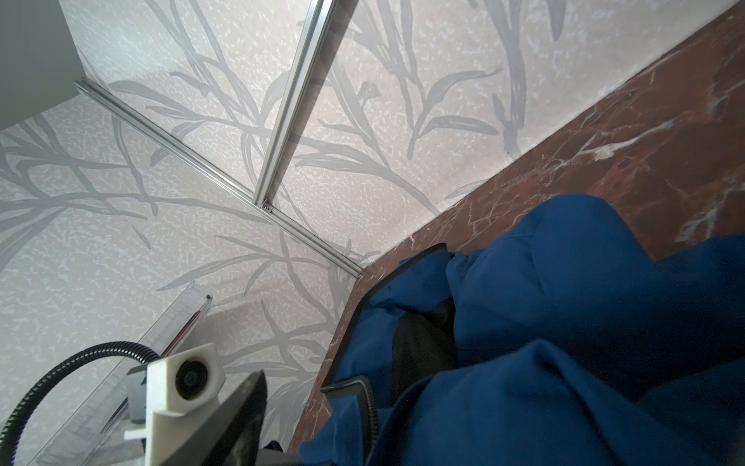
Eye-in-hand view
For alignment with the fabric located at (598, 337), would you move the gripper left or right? Right.
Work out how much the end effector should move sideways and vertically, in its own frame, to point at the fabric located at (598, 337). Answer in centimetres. Right 13.5 cm, then down 2.7 cm.
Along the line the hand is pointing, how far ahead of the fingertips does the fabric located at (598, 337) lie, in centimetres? 4.5 cm.
